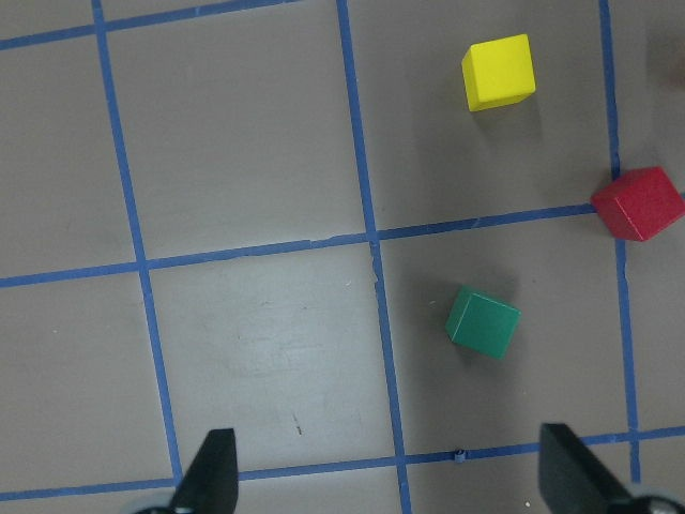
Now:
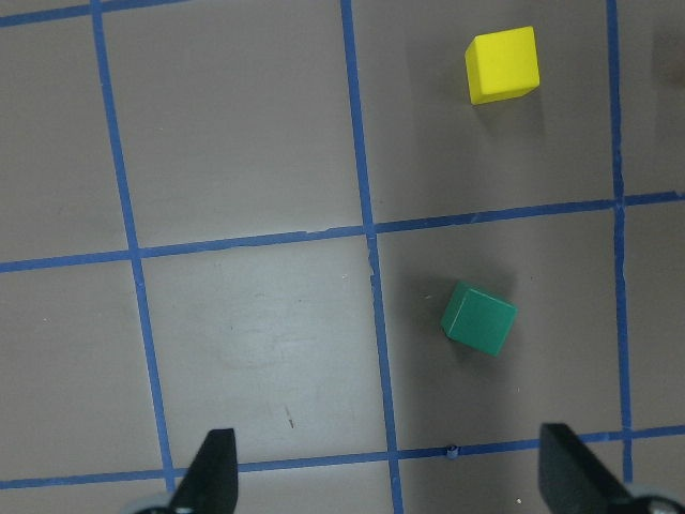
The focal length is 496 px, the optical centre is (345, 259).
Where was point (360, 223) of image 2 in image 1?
[362, 230]
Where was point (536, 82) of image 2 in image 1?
[532, 89]
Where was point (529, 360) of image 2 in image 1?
[534, 363]
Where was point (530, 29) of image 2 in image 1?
[524, 37]
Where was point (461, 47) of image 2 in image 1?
[458, 57]
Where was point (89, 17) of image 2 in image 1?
[94, 36]
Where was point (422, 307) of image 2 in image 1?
[426, 312]
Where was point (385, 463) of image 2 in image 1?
[393, 468]
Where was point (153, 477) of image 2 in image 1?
[164, 485]
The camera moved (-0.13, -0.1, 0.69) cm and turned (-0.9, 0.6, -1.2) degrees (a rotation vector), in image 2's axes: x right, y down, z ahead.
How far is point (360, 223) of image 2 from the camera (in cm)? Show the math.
In image 1: (362, 230)
Lens distortion: small
With the camera's turn undone = (362, 230) rotated by (0.9, -0.6, 1.2) degrees = (358, 222)
Parallax in x = 358 - 360 = -2 px, too small to triangulate
Depth ≈ 49.2 cm
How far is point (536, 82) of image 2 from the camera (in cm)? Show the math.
In image 1: (532, 89)
Lens distortion: small
With the camera's turn undone = (532, 89) rotated by (0.9, -0.6, 1.2) degrees = (531, 85)
Parallax in x = 531 - 536 = -5 px, too small to triangulate
Depth ≈ 42.2 cm
